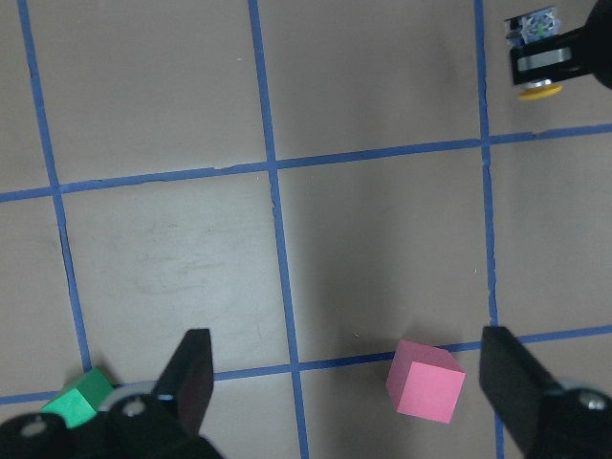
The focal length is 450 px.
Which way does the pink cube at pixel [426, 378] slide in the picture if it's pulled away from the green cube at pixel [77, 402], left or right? Right.
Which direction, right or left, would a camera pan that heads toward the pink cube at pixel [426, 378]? Right.
